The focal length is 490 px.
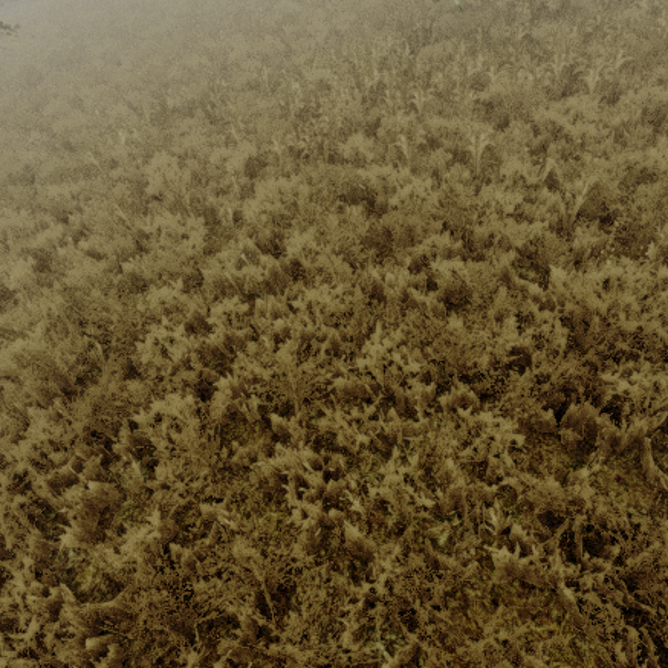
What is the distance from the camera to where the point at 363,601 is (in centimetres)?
320

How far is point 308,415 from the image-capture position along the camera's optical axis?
438 centimetres

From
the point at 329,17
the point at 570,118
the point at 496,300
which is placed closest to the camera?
the point at 496,300

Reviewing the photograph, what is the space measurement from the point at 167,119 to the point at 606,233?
784 cm

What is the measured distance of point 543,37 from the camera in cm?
806

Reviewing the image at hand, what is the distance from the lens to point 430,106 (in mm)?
7202

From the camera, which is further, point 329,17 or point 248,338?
point 329,17

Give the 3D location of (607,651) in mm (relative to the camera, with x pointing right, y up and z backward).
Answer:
(1520, -1755, -3025)

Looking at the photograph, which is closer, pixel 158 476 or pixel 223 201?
pixel 158 476

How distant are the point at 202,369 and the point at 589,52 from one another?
294 inches

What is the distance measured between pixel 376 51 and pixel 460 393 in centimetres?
734

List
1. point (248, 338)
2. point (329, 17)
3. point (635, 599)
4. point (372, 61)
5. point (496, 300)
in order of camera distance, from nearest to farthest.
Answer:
point (635, 599) < point (496, 300) < point (248, 338) < point (372, 61) < point (329, 17)

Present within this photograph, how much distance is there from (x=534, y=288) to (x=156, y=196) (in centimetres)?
572

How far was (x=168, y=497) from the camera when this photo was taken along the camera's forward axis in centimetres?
386

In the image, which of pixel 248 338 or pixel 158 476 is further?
pixel 248 338

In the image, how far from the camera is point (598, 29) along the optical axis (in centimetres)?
777

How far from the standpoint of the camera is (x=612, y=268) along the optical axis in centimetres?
433

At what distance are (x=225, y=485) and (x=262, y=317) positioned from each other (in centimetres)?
162

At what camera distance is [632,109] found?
6.21 metres

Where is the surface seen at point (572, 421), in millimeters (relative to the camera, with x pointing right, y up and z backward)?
(1747, -617, -3794)

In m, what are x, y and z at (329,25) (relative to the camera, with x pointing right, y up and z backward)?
(-0.12, 7.34, -10.91)

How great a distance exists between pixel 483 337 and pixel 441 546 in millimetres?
1660

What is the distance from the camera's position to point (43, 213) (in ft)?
24.0
